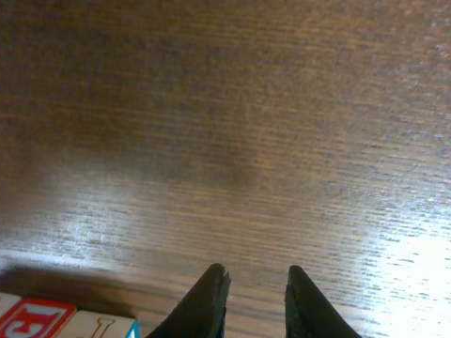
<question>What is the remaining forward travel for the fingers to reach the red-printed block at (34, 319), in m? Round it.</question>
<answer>0.03m</answer>
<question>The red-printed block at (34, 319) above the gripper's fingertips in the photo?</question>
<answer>no</answer>
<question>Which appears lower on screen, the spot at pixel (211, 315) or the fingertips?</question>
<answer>the spot at pixel (211, 315)</answer>
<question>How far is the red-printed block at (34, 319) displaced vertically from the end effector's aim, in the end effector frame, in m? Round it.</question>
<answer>0.05m down</answer>
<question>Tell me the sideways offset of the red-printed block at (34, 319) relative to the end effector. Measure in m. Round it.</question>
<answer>0.10m left</answer>
